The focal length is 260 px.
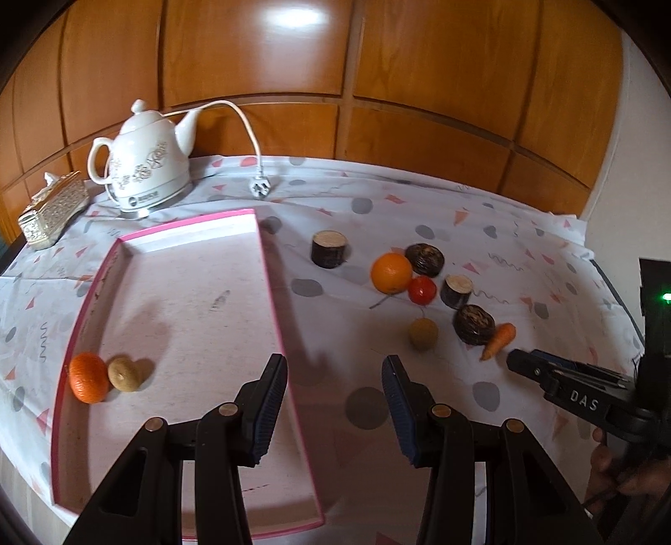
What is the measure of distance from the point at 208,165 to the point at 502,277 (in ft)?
1.770

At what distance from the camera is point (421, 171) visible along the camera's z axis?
1.552ft

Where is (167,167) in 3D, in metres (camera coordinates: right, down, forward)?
(-0.259, -0.196, 0.308)

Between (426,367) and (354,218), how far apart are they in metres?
0.227

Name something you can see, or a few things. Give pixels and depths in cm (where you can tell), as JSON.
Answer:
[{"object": "tangerine", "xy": [88, 377]}, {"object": "pink-rimmed tray", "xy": [209, 279], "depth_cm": 23.1}, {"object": "white kettle", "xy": [143, 168], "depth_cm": 27.7}, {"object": "tomato", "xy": [422, 290], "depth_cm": 23.5}, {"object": "carrot", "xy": [498, 341], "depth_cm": 20.5}, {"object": "kiwi", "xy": [125, 373], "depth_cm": 12.9}]

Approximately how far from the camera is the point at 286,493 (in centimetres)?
11.4

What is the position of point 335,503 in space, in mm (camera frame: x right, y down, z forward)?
(1, 125, 115)

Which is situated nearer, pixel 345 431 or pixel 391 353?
pixel 345 431

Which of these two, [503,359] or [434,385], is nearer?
[434,385]

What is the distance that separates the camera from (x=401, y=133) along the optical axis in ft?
1.372

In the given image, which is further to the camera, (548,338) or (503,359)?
(548,338)

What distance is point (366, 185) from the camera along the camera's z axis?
16.52 inches

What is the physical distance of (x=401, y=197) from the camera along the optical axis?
15.93 inches

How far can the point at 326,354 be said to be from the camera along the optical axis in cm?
19.0

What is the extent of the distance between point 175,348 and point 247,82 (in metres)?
0.460

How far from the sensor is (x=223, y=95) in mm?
348

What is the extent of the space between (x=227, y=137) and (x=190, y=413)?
1.593 feet

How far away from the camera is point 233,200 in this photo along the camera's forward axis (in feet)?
1.048
